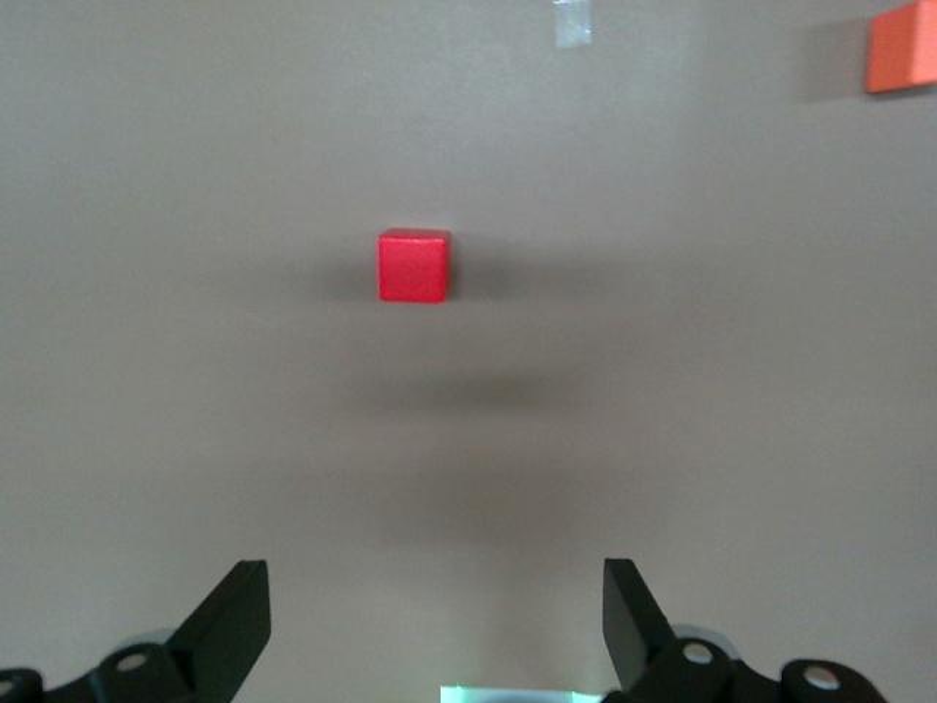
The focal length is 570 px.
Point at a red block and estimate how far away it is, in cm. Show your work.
Pixel: (413, 267)
Opposite edges: (376, 266), (450, 266)
Size in the image = 450 - 376 = 74 px
Actual size ≈ 5.3 cm
Distance = focal length * actual size / size in the image = 570 * 5.3 / 74 = 40.8 cm
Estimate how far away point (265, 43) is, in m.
0.408
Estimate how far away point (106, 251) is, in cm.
46.3
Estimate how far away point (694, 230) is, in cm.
44.3
